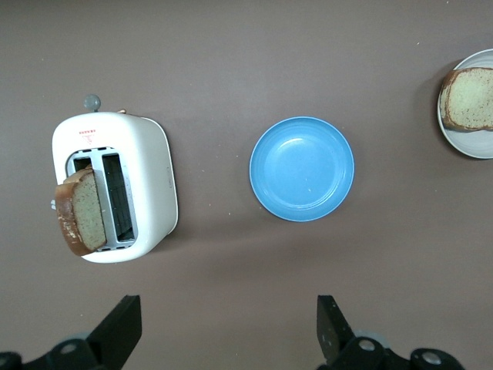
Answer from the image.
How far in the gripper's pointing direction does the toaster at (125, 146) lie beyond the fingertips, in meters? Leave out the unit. 0.267
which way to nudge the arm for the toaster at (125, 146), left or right left
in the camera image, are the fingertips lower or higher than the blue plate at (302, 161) Lower.
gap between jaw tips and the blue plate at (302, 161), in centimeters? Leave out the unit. 44.6
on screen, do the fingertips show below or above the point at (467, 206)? Below.
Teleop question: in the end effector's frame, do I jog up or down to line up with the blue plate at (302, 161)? up
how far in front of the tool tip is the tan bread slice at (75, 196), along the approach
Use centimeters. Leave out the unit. 21.0
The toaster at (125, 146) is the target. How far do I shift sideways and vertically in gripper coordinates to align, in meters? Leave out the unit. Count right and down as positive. -0.165, -0.098
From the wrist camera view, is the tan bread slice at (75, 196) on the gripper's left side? Yep.
